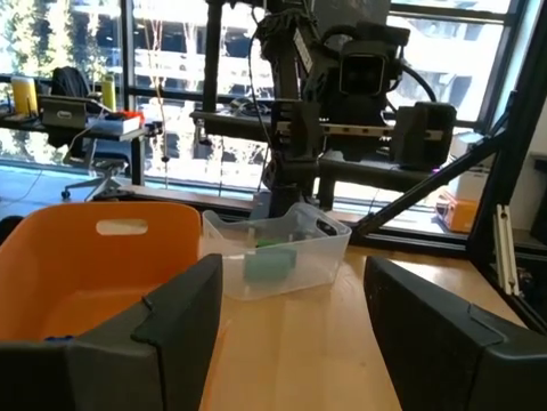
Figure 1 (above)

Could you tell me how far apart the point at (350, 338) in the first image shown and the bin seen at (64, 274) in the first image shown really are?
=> approx 1.2ft
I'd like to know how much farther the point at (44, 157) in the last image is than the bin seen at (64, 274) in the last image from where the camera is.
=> 9.7ft.
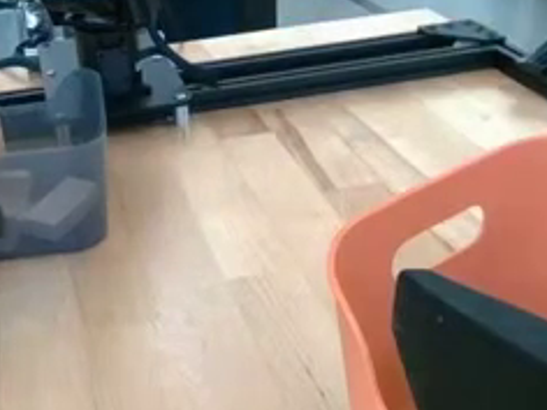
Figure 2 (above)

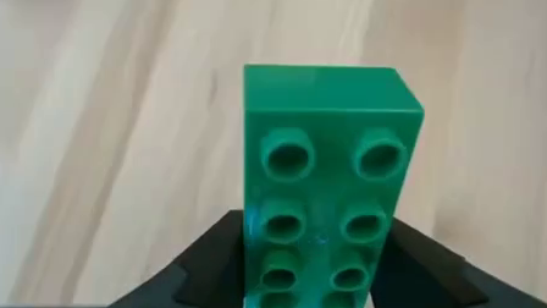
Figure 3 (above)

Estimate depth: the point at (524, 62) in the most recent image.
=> Close to 0.7ft.
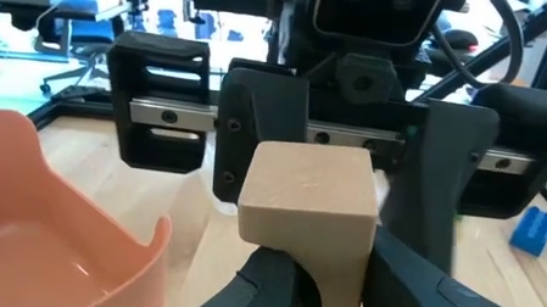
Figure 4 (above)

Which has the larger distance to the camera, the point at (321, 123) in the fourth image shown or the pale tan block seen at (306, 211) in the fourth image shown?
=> The point at (321, 123) in the fourth image shown is farther.
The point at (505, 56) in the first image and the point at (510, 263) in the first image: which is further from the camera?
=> The point at (505, 56) in the first image.
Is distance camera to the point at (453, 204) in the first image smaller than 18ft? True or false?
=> true
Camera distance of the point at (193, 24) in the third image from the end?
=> Depth: 8.1ft.
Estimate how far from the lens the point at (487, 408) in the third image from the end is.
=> Maybe 0.3ft.
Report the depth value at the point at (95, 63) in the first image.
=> 10.3ft.
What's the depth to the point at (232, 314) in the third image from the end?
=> The point at (232, 314) in the third image from the end sits about 1.4ft away.
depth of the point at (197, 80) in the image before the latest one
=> I'd say 0.6ft.
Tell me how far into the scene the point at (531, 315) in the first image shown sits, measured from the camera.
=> That's 1.8ft.
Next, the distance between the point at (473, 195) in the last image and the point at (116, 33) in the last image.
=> Estimated: 7.5ft.
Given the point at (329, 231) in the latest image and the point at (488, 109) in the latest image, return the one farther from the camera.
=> The point at (488, 109) in the latest image is deeper.
